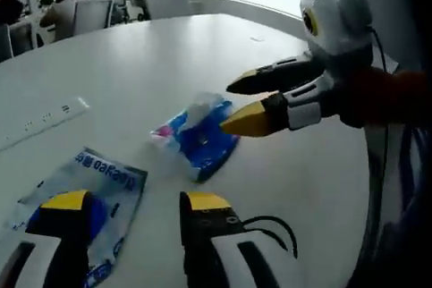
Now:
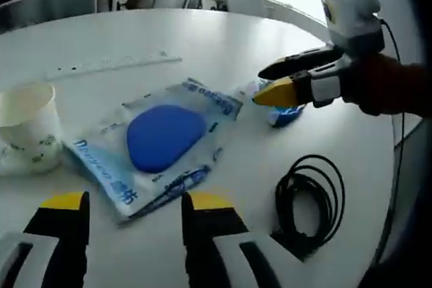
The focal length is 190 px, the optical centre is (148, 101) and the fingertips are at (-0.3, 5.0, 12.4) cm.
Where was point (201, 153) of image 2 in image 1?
[104, 244]
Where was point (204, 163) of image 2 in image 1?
[106, 257]
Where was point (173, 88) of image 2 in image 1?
[67, 166]
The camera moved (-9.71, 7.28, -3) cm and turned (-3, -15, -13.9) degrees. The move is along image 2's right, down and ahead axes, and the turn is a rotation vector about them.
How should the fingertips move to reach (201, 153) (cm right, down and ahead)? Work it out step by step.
Match in image 1: (104, 244)
Lens distortion: too large to triangulate
Estimated depth ≈ 19.6 cm
Right of the camera ≈ 5.8 cm
Down from the camera ≈ 5.6 cm
From the fingertips = (right, down, depth) - fingertips = (5.8, 5.6, 19.6) - (-0.3, 5.0, 12.4) = (6.1, 0.6, 7.2) cm
Is that point where the fingertips would close? no
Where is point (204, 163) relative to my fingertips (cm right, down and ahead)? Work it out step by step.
Match in image 1: (106, 257)
Lens distortion: too large to triangulate
Estimated depth ≈ 18.7 cm
Right of the camera ≈ 5.9 cm
Down from the camera ≈ 6.5 cm
From the fingertips = (right, down, depth) - fingertips = (5.9, 6.5, 18.7) - (-0.3, 5.0, 12.4) = (6.2, 1.5, 6.3) cm
Is that point where the fingertips would close? no
